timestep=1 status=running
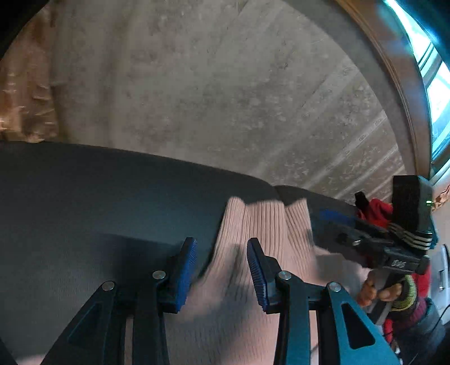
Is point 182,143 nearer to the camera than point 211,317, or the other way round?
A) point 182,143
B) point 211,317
B
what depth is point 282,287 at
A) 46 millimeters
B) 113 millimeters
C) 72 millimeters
C
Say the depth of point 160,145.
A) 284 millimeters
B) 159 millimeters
A
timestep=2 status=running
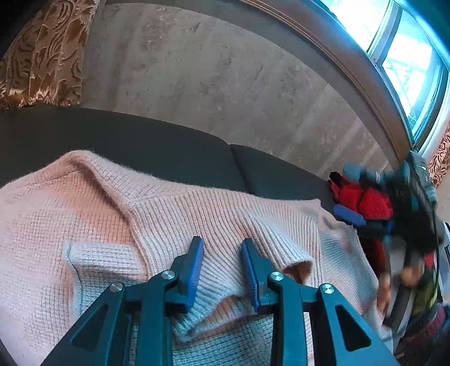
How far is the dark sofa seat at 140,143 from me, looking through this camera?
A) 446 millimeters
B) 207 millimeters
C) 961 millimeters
B
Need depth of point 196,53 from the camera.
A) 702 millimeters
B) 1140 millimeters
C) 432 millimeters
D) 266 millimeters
D
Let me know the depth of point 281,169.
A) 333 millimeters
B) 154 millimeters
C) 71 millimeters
A
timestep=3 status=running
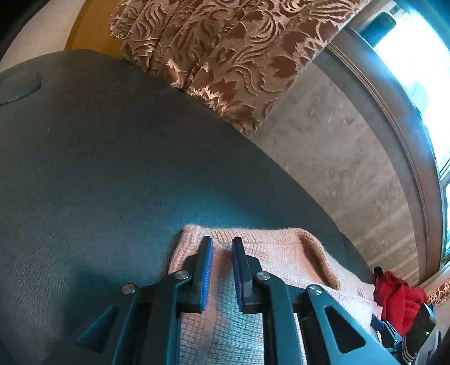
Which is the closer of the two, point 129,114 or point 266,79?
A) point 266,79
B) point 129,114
B
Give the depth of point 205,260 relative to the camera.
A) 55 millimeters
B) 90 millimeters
B
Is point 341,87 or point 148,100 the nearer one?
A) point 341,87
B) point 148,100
B
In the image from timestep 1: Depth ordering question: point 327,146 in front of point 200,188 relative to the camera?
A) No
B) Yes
A
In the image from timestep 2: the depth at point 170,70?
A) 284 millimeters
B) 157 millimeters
A
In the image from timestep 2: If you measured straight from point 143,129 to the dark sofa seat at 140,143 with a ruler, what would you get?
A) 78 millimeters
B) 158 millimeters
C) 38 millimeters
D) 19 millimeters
C
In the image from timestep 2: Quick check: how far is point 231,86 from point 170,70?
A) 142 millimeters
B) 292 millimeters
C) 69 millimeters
A
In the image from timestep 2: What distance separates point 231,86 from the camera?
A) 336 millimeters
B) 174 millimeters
A
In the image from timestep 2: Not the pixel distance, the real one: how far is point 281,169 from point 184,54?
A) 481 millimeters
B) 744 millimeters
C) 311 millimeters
C
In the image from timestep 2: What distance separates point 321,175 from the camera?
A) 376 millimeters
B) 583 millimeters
B
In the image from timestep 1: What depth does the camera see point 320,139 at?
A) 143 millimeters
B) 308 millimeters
B
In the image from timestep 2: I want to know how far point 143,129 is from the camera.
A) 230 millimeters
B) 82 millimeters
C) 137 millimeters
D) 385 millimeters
A
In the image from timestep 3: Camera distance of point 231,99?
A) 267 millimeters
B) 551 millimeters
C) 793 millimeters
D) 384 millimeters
A
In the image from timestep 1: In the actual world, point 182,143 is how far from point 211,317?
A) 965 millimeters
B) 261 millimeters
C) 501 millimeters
B
